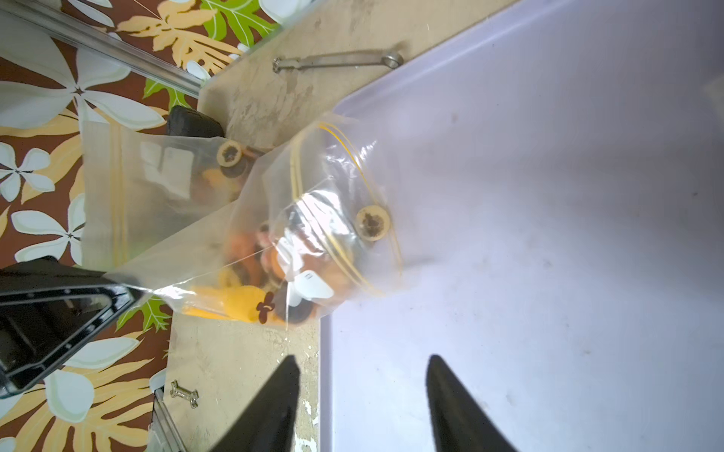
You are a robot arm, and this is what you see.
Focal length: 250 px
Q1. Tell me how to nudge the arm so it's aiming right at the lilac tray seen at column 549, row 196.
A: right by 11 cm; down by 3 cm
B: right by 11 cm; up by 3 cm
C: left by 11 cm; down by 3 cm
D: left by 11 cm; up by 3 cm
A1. B

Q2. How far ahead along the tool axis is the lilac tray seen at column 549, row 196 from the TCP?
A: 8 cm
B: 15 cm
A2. A

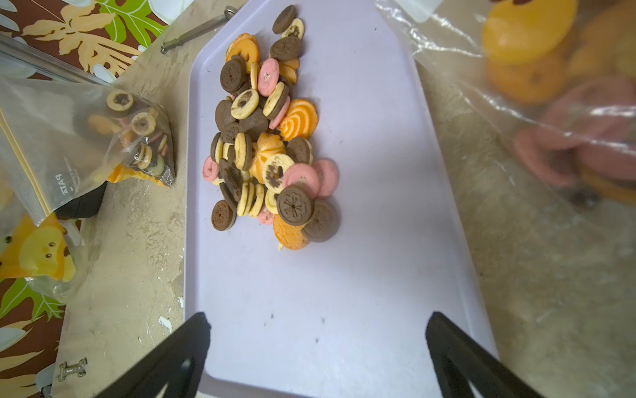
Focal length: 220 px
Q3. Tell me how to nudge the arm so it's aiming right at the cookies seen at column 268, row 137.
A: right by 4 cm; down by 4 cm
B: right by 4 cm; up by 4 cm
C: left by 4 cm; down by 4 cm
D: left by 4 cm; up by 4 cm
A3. D

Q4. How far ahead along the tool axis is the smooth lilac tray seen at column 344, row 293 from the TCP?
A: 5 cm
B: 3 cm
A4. A

